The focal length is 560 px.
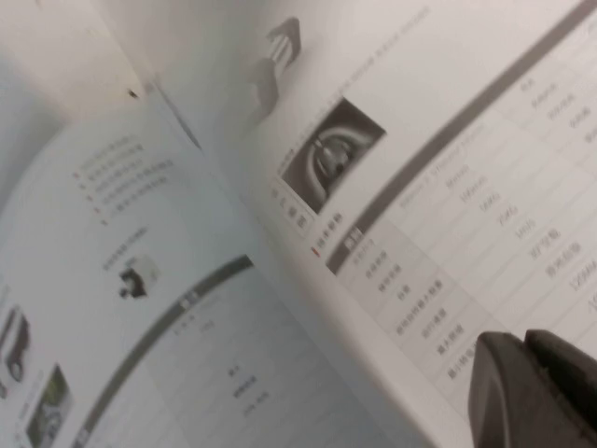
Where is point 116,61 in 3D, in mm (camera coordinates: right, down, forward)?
(-114, -108, 361)

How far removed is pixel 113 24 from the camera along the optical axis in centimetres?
34.8

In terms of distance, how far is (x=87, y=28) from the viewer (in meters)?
0.34

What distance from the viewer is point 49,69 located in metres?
0.34

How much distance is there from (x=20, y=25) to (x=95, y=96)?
0.06m

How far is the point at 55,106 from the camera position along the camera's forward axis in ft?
1.15

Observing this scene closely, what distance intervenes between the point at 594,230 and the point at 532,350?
0.431ft

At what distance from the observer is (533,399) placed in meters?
0.09

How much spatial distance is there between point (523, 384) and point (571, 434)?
0.01 metres

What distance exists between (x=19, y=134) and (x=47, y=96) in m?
0.03

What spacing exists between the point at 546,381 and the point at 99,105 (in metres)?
0.34

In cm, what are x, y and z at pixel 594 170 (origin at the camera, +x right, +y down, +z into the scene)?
(11.5, -2.4, 21.9)

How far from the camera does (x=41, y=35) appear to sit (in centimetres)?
32.4

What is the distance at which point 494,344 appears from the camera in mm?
104

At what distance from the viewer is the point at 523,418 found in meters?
0.08

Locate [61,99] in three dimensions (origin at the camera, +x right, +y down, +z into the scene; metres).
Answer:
(-0.144, -0.081, 0.350)

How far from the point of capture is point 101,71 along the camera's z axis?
0.36 metres
